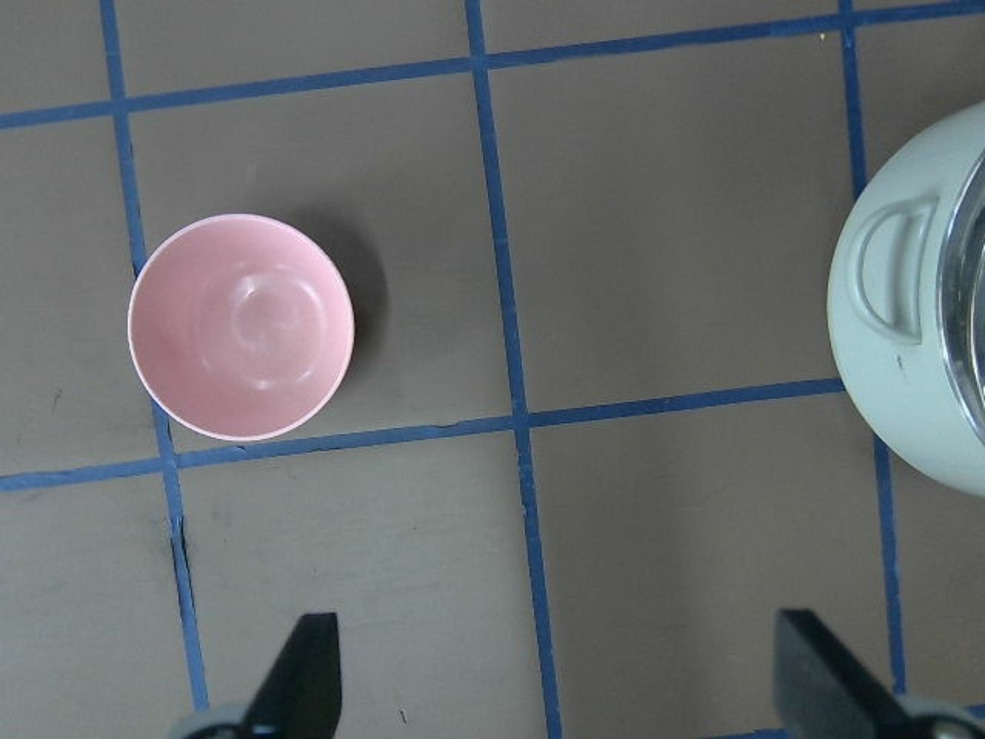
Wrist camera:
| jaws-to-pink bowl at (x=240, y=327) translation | left 18.1 cm, up 5.4 cm, forward 31.7 cm |
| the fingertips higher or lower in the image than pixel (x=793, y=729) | higher |
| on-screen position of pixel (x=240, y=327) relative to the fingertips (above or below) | above |
